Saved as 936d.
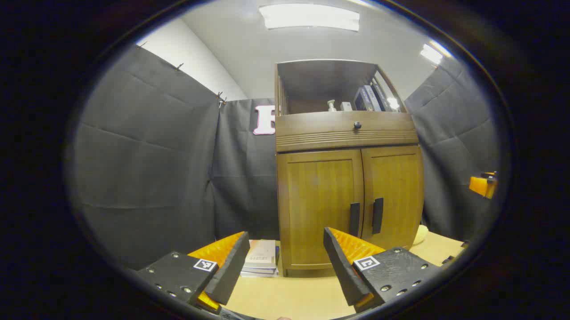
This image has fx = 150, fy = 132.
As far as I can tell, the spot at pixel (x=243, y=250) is 10.6cm from the camera.
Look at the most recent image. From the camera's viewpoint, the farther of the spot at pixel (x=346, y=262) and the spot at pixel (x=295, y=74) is the spot at pixel (x=295, y=74).
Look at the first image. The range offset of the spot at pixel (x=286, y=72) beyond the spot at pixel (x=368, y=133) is 11.5cm.
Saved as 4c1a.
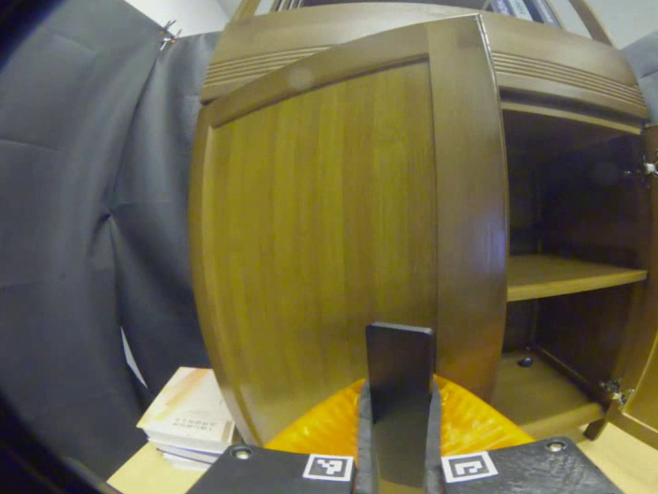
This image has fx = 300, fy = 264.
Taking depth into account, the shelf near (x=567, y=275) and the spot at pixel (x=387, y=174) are 32.0cm apart.
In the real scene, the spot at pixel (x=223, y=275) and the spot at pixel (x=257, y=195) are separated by 8.2cm, point to point.
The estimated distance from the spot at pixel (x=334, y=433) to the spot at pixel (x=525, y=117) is 37.6cm.
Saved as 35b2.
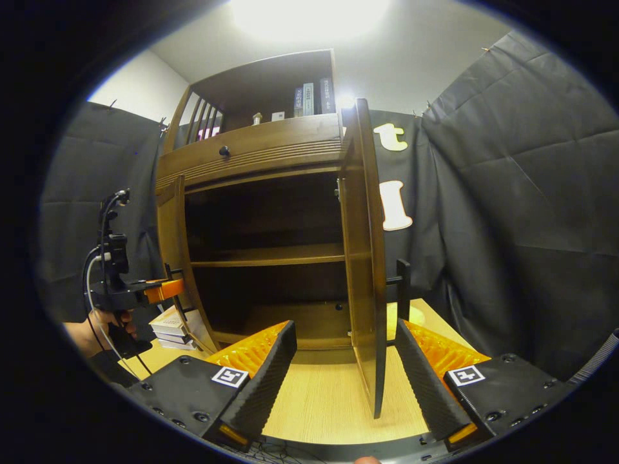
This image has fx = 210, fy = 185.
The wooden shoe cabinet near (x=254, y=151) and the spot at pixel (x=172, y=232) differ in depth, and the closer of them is the spot at pixel (x=172, y=232).
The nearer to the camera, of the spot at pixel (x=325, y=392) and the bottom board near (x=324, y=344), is the spot at pixel (x=325, y=392).
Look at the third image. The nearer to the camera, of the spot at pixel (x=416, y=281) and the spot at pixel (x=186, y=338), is the spot at pixel (x=186, y=338).
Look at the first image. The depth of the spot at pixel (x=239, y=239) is 11.1cm.
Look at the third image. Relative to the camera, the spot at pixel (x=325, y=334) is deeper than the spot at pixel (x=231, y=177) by 9.3cm.
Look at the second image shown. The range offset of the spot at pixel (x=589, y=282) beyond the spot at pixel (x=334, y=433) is 16.4cm.
